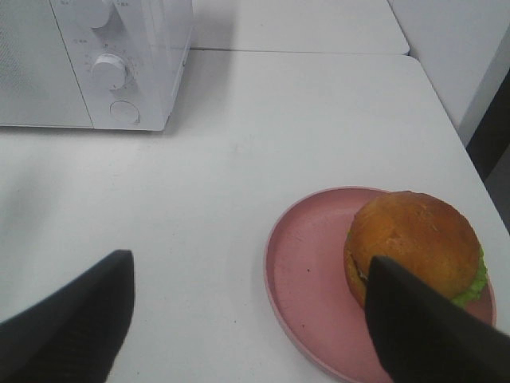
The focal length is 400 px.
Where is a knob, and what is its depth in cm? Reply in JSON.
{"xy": [108, 68], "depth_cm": 44.2}
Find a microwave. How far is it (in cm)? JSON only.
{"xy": [92, 64], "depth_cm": 45.6}
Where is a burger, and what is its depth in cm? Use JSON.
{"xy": [411, 227], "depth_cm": 31.0}
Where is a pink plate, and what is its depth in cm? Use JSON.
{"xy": [317, 311], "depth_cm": 36.1}
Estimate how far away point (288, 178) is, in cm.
48.3
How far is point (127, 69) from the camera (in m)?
0.459
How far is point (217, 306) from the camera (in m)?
0.371
